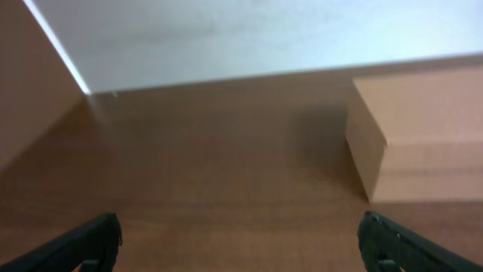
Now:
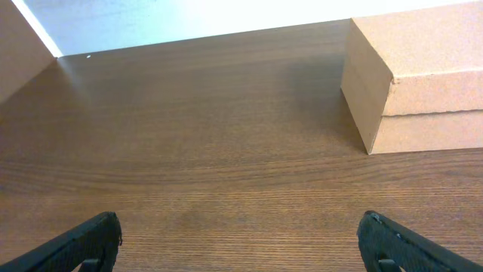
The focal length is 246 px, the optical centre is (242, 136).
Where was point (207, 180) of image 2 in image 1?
[222, 221]
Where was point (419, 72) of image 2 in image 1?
[409, 138]
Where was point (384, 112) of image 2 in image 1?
[381, 169]
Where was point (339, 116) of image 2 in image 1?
[343, 165]
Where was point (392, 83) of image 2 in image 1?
[386, 146]
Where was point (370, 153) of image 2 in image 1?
[372, 201]
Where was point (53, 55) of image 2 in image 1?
[84, 92]
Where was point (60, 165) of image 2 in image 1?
[89, 200]
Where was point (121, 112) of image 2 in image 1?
[143, 151]
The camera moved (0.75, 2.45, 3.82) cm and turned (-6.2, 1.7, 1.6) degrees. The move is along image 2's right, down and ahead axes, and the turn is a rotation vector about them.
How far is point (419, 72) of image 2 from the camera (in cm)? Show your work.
Match in image 1: (409, 138)
Lens distortion: small
With the camera's turn undone = (409, 138) rotated by (6.2, -1.7, -1.6) degrees = (399, 107)
Shift in y = 107 − 72 = 35 px
Pixels from centre = 107 − 136 = -29 px
Depth = (focal length × move down − pixels from centre × move ahead) ÷ shift = (246 × 2.45 − (-29) × 3.82) ÷ 35 = (602.7 − (-110.78)) ÷ 35 = 713.48 ÷ 35 = 20.4 cm
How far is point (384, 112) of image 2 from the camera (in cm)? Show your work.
Match in image 1: (381, 169)
Lens distortion: small
With the camera's turn undone = (381, 169) rotated by (6.2, -1.7, -1.6) degrees = (371, 138)
Shift in y = 138 − 112 = 26 px
Pixels from centre = 138 − 136 = 2 px
Depth = (focal length × move down − pixels from centre × move ahead) ÷ shift = (246 × 2.45 − 2 × 3.82) ÷ 26 = (602.7 − 7.64) ÷ 26 = 595.06 ÷ 26 = 22.9 cm
